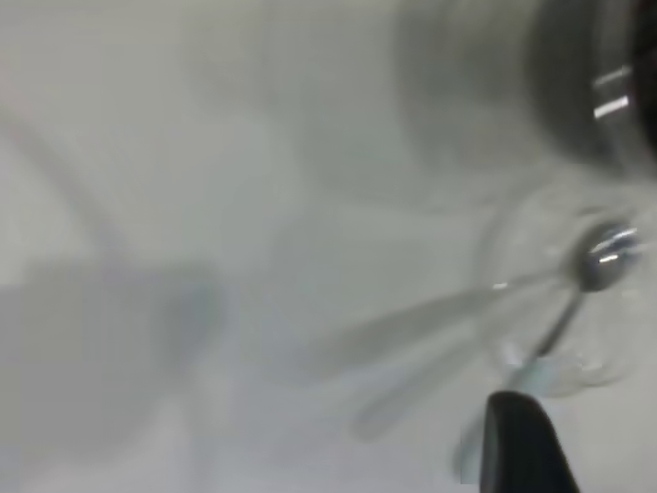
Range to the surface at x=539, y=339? About 0.320 m.
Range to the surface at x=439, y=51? About 0.276 m.
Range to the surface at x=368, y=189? About 0.267 m.
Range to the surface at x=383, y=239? About 0.273 m.
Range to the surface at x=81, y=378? About 0.222 m.
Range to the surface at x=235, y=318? About 0.245 m.
